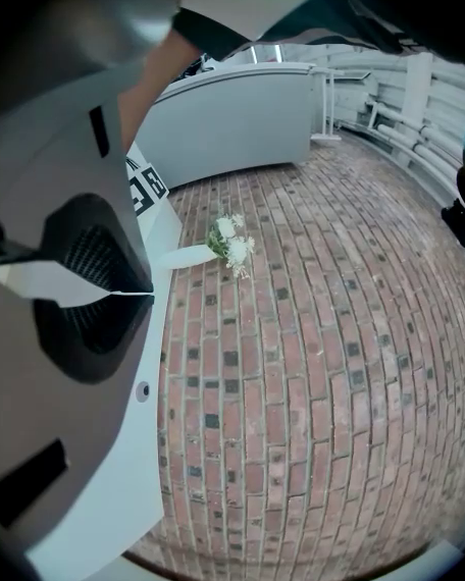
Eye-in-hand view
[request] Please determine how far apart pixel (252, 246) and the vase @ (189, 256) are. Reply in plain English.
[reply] The distance of pixel (252, 246) from the vase @ (189, 256) is about 22.1cm.
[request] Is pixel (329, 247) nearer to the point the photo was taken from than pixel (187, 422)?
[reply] No
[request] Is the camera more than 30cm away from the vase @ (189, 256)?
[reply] Yes
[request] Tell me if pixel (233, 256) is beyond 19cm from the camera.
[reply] Yes
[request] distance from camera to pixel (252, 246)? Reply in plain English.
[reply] The camera's distance to pixel (252, 246) comes out to 48.4cm.
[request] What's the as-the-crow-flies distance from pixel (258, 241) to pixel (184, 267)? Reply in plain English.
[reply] The 3D distance between pixel (258, 241) and pixel (184, 267) comes to 30.2cm.
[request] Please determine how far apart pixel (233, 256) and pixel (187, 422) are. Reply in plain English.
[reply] The direct distance between pixel (233, 256) and pixel (187, 422) works out to 51.2cm.
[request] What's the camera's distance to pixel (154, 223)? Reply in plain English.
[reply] From the lens, pixel (154, 223) is about 50.8cm away.
